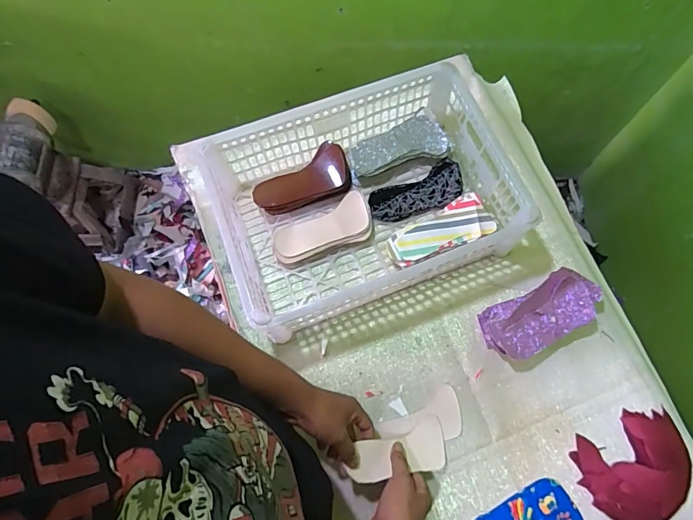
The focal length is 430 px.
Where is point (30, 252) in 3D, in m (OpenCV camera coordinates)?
(-0.209, -0.005, 0.294)

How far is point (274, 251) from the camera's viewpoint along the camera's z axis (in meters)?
0.732

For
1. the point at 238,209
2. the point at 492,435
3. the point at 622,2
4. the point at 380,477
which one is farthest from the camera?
the point at 622,2

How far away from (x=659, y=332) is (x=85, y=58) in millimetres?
1676

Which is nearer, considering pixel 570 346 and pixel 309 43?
pixel 570 346

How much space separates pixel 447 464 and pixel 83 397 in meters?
0.547

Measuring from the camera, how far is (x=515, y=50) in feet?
3.330

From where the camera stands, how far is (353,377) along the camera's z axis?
68.7 cm

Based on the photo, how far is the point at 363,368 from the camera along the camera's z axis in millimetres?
690

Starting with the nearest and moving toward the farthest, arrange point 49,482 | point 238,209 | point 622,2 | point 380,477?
point 49,482
point 380,477
point 238,209
point 622,2

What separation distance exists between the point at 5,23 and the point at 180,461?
1.242 meters

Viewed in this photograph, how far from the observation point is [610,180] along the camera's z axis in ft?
4.406

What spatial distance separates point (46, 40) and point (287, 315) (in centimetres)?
102.3

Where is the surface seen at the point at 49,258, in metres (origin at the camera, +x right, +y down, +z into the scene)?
(-0.208, -0.001, 0.312)

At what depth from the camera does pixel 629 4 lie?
87.5cm

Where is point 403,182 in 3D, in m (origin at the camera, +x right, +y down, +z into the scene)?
(0.106, -0.142, 0.795)

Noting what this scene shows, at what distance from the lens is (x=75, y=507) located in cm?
20.5

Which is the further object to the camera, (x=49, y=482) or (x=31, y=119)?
(x=31, y=119)

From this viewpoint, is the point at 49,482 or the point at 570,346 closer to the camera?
the point at 49,482

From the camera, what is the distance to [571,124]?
123.6 cm

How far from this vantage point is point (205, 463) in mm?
301

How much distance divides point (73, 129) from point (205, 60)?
1.953 feet

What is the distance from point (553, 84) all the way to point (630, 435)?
0.874m
